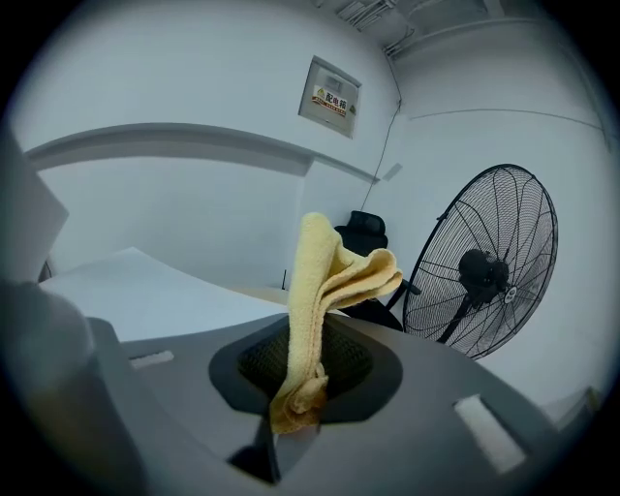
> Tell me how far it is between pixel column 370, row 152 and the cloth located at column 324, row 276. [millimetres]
about 1317 mm
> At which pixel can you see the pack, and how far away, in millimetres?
This photo doesn't show any pack.
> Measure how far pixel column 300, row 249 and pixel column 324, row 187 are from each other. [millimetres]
about 1017 mm
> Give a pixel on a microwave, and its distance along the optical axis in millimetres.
The camera can't see the microwave from here.
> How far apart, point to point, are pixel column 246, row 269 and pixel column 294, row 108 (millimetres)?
about 1156 mm
